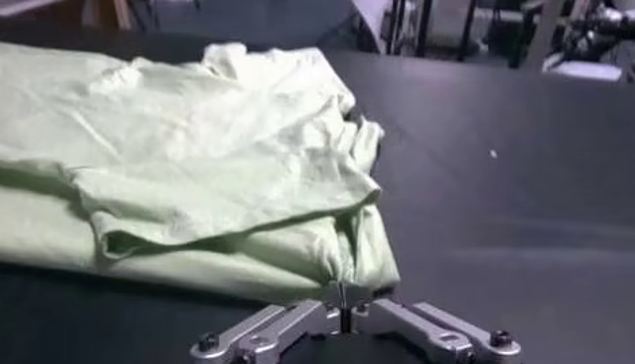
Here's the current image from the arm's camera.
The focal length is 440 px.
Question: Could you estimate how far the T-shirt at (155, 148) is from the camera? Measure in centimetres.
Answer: 34.5

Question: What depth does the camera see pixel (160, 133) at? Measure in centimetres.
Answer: 36.2

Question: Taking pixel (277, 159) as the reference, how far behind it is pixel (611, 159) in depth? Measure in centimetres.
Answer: 8.5

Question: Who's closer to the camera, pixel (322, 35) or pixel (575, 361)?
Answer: pixel (575, 361)

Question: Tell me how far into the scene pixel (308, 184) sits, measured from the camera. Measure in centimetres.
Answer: 29.0

